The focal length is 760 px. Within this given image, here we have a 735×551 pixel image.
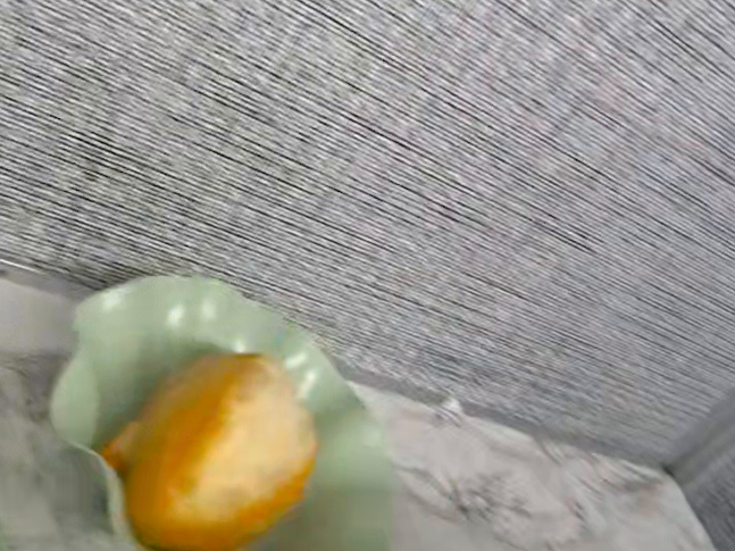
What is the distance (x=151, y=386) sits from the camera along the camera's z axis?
1.541 ft

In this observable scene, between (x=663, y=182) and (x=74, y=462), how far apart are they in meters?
0.53

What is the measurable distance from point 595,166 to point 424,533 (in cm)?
31.3

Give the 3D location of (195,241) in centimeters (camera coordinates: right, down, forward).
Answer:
(-13.3, -2.5, 57.3)

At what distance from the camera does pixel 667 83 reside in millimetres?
624

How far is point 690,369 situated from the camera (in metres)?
0.86

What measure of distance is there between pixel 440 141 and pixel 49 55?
290 mm

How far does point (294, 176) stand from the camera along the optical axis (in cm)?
57.0

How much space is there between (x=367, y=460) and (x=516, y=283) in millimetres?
264

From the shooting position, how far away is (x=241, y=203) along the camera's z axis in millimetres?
568

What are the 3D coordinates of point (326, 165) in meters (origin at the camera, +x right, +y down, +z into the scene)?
(-0.033, -0.078, 0.573)

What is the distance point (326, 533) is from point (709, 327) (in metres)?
0.52

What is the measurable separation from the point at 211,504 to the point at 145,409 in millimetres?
75

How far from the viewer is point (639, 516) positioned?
2.604 feet

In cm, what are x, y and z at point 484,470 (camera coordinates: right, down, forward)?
(9.8, 15.8, 68.1)

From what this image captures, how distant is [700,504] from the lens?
955mm

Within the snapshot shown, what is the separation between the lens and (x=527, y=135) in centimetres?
61.6

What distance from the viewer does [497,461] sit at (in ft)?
2.30
